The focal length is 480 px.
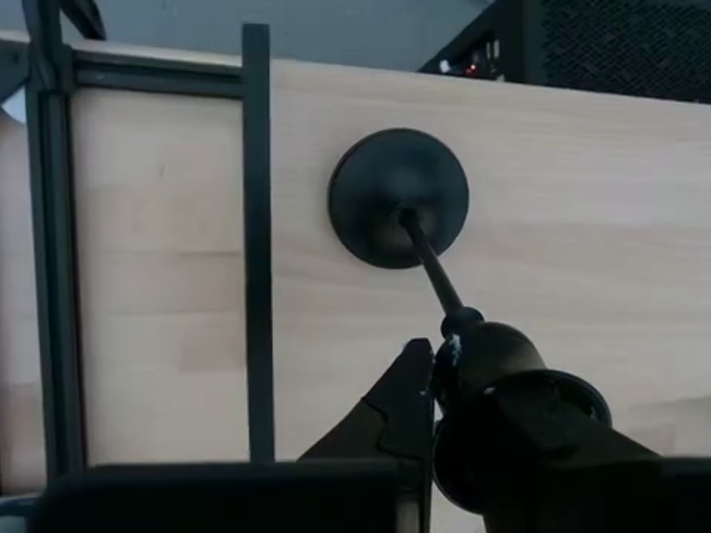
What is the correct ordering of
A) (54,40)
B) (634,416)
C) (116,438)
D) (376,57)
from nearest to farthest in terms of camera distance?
(54,40)
(116,438)
(634,416)
(376,57)

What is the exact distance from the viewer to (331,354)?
0.251 meters

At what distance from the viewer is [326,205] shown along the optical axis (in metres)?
0.242

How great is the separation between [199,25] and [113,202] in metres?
0.880

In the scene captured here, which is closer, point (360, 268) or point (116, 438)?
point (360, 268)

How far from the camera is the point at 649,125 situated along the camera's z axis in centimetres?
27.7

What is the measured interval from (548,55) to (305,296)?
67.3cm

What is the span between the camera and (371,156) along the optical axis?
22.3cm

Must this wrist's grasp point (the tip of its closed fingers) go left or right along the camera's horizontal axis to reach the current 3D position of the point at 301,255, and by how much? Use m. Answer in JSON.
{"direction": "left", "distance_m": 0.045}

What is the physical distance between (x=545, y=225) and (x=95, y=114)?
0.313 meters

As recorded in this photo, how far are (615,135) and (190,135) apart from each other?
0.951 feet

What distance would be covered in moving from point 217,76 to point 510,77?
1.853ft

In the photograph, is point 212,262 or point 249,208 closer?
point 249,208

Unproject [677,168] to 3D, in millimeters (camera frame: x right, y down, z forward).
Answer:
(202, -62, 284)

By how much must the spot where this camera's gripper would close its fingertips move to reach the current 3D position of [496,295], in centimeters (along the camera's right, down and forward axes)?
(6.1, -0.4, 15.9)

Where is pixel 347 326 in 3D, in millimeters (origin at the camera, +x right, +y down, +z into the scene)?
(-4, 31, 251)

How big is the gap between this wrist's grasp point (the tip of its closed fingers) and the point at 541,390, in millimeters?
35

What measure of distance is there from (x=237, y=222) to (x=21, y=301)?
0.155 meters

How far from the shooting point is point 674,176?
284 millimetres

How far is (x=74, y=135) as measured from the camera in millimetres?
348

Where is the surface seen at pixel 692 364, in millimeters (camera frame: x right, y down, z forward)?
(228, 67, 303)

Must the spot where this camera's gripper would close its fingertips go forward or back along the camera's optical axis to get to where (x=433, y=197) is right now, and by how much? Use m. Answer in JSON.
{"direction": "forward", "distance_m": 0.117}

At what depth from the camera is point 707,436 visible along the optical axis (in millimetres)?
500

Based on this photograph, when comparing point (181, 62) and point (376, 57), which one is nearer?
point (181, 62)

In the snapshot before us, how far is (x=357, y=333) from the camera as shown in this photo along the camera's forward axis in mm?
252

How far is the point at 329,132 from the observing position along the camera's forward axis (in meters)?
0.239

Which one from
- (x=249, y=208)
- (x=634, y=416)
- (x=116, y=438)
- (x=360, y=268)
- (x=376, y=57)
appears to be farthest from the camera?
(x=376, y=57)
